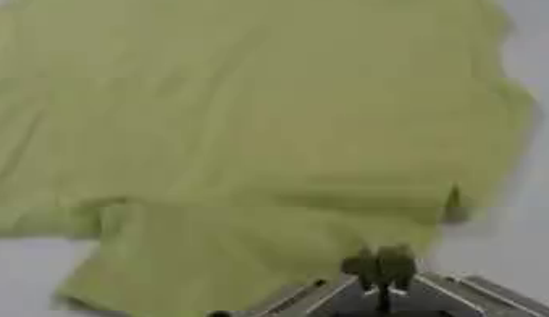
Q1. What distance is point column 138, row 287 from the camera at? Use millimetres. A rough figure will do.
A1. ~268 mm.

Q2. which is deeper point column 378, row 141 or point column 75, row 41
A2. Point column 75, row 41.

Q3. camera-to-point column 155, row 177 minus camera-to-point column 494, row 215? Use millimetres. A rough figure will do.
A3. ~68 mm.

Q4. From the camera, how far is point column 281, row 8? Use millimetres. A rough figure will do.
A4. ~523 mm.

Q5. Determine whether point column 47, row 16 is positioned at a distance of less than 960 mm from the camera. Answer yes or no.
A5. Yes.

